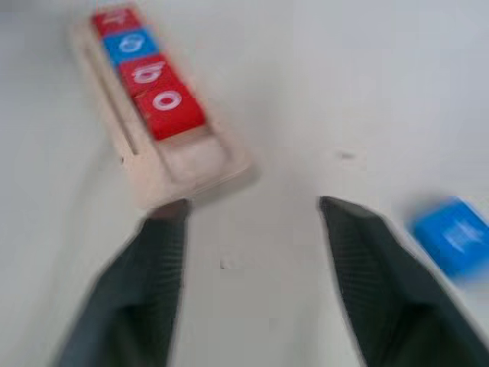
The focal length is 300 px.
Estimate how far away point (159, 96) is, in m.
0.161
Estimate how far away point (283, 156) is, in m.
0.157
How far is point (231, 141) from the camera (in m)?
0.158
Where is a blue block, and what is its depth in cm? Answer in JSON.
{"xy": [131, 45], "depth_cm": 18.3}
